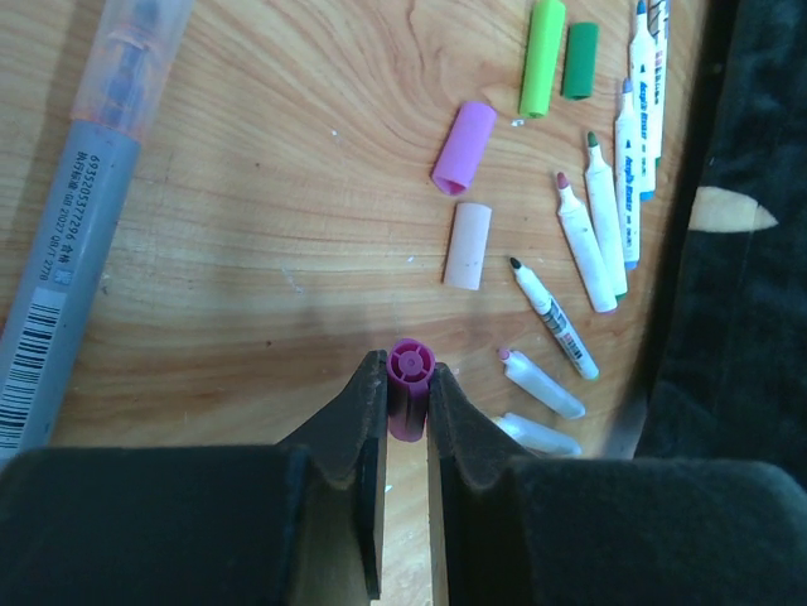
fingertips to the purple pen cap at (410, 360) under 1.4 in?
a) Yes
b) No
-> a)
